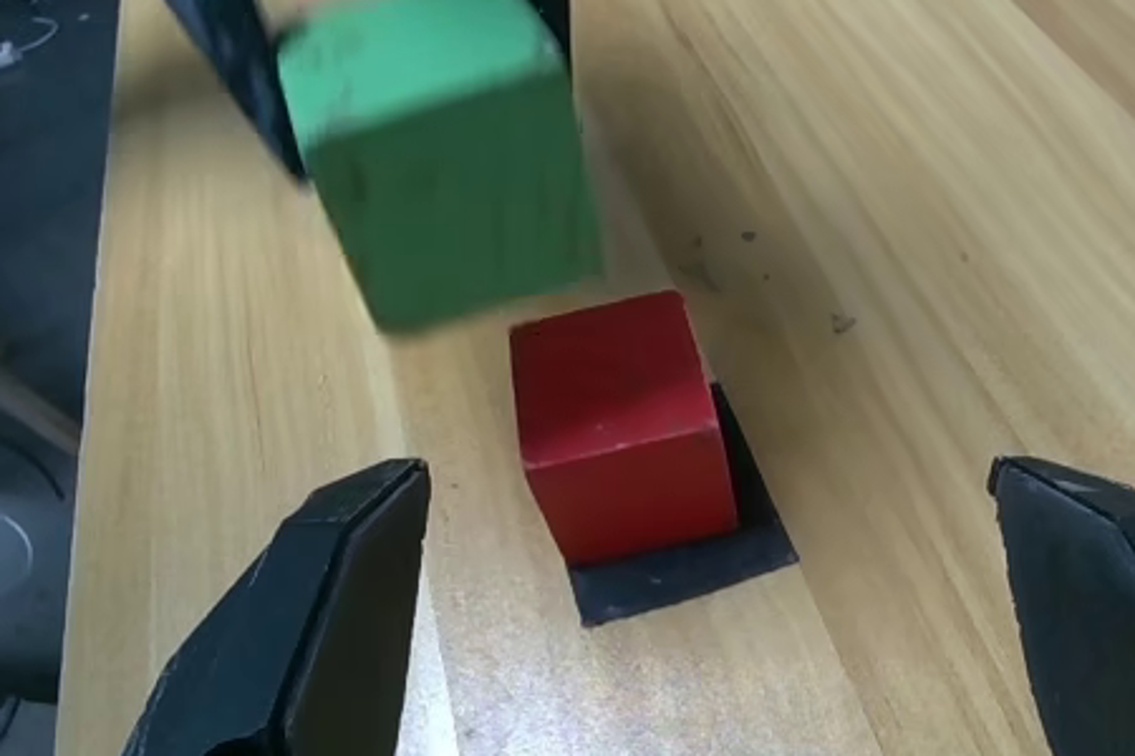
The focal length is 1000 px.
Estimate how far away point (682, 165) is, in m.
0.302
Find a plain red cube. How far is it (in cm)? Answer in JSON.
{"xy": [624, 449], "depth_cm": 19.7}
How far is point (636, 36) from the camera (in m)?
0.347
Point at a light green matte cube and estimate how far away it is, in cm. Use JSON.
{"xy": [427, 89], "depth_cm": 14.4}
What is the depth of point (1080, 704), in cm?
10.0
